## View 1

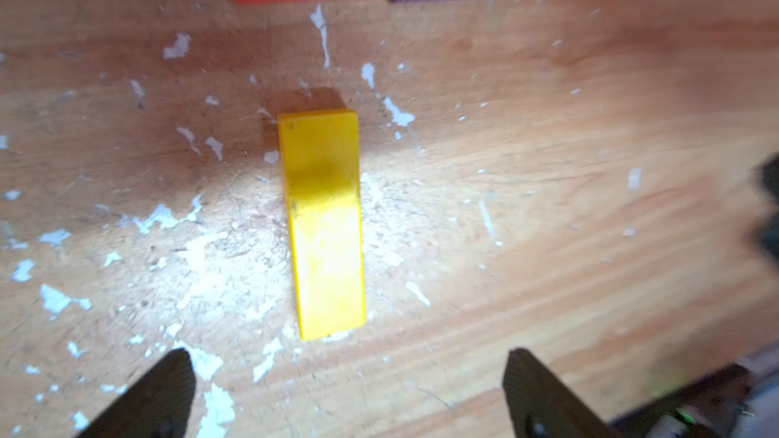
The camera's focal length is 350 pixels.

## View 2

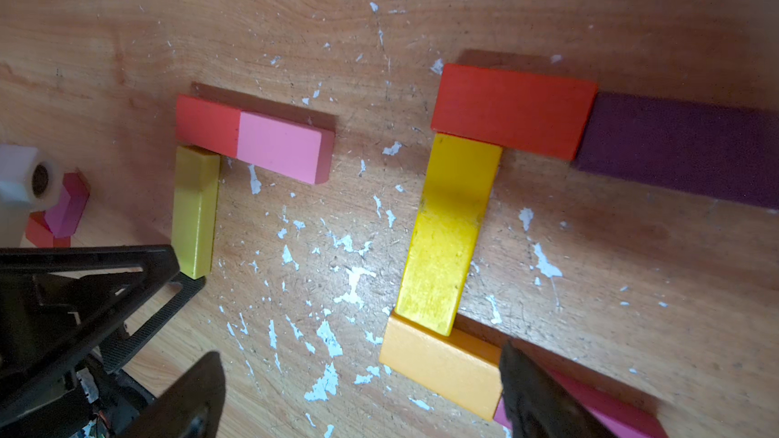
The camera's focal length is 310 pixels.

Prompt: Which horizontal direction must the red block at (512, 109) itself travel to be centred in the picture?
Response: Left

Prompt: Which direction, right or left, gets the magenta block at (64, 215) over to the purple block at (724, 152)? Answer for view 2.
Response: Right

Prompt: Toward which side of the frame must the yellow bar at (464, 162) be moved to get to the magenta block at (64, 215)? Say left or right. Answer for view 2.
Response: Left

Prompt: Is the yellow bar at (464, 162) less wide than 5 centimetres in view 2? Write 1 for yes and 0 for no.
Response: 1

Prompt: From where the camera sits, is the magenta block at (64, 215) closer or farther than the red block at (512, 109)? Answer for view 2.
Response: Farther

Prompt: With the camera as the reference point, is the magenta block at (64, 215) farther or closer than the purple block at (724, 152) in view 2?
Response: Farther

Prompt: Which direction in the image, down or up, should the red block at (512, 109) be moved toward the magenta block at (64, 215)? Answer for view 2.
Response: Down

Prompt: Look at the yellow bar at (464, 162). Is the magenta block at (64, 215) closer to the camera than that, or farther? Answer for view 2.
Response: Farther

